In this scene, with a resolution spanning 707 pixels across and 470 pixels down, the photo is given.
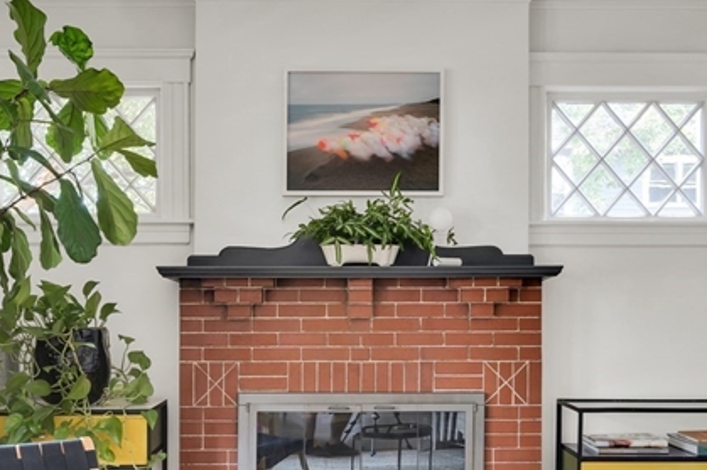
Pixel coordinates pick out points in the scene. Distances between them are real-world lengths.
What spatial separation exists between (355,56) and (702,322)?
195 centimetres

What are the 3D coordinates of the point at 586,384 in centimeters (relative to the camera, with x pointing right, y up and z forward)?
(105, -68, 442)

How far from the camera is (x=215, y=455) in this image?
4.26 metres

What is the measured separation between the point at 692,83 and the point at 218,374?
2484 mm

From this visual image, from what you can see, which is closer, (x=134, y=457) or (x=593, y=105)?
(x=134, y=457)

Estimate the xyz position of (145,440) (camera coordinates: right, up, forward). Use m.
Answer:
(-0.82, -0.82, 3.94)

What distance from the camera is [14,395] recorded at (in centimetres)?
366

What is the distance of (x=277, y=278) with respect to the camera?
4.27 metres

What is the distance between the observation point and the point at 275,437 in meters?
4.25

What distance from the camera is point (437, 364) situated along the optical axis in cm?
429

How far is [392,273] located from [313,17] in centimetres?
119

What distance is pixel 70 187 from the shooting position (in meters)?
3.19

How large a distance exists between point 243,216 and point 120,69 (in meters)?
0.87

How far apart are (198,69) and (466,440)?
198cm

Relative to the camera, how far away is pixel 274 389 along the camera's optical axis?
168 inches

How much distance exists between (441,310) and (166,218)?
128 cm

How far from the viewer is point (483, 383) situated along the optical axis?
429 centimetres

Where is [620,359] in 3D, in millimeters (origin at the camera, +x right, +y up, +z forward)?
(1200, -565, 4433)

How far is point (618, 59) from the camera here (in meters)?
4.55
